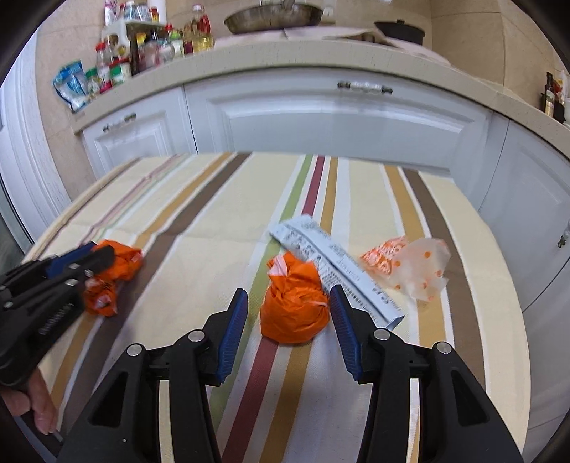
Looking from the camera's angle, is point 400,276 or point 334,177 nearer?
point 400,276

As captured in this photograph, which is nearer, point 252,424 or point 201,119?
point 252,424

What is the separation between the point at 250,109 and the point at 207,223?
32.1 centimetres

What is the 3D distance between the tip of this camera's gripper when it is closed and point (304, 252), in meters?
0.05

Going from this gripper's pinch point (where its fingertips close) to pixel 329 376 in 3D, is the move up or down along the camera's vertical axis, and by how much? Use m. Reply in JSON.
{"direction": "down", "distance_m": 0.046}

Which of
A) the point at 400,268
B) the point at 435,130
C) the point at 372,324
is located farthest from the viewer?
the point at 435,130

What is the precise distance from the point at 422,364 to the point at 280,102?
0.48 m

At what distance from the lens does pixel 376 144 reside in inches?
17.70

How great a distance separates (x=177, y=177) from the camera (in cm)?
32.1

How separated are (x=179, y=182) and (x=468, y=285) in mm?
397

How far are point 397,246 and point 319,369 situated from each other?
119 millimetres

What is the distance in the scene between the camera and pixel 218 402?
100mm

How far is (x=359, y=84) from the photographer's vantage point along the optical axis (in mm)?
340

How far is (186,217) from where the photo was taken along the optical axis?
0.773ft

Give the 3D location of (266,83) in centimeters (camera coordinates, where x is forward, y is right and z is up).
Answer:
(36.4, -4.5, 32.0)

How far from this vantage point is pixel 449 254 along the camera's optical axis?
4.69 inches

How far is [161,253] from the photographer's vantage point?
19.5 cm

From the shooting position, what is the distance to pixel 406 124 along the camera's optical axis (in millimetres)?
405

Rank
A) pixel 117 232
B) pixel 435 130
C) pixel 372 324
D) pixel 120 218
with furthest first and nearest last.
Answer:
1. pixel 435 130
2. pixel 120 218
3. pixel 117 232
4. pixel 372 324

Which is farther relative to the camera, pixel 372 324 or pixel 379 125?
pixel 379 125

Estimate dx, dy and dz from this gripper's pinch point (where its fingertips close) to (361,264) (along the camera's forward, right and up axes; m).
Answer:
(0.045, 0.060, 0.016)

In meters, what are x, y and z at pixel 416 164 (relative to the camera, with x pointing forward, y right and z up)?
(0.477, 0.338, 0.197)

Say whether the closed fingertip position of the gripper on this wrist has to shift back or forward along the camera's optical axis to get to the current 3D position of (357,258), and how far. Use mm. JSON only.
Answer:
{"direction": "forward", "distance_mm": 49}

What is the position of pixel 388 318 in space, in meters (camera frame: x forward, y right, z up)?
(0.111, 0.058, -0.046)

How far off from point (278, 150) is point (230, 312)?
0.45 meters

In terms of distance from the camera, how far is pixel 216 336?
0.262 feet

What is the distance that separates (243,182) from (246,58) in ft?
0.91
